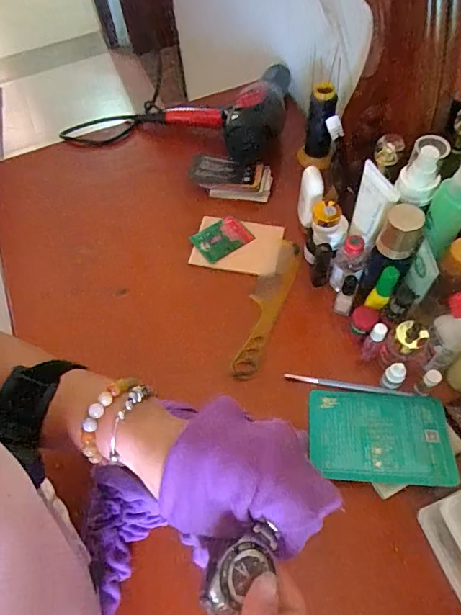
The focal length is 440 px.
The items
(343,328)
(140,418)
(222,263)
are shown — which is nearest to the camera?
(140,418)

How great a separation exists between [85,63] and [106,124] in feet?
4.747

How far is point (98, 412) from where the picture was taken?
309 mm

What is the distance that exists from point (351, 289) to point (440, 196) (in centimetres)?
15.0

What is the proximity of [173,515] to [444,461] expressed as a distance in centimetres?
30.4

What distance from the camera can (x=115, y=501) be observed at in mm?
443

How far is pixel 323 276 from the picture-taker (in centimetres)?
58.3

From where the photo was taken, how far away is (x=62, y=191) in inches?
29.91

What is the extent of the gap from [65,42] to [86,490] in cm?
208.9

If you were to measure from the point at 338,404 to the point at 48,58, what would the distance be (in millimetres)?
2090

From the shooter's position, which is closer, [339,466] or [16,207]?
[339,466]

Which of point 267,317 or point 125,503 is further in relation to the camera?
point 267,317

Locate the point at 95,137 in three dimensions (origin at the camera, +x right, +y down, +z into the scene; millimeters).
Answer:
(-236, -298, 777)

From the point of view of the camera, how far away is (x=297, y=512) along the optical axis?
27.6cm

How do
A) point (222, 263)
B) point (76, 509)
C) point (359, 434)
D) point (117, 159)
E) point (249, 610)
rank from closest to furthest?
point (249, 610), point (76, 509), point (359, 434), point (222, 263), point (117, 159)

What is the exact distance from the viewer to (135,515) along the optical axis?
0.445 metres

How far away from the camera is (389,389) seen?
1.672 feet

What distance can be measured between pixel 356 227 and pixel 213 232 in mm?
206

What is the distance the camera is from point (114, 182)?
2.418ft

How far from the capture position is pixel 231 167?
690 mm

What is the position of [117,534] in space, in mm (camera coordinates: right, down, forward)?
(-111, 224, 438)

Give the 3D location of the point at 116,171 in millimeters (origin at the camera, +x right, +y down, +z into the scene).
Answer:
(-189, -224, 734)

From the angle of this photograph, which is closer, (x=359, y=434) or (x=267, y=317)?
(x=359, y=434)
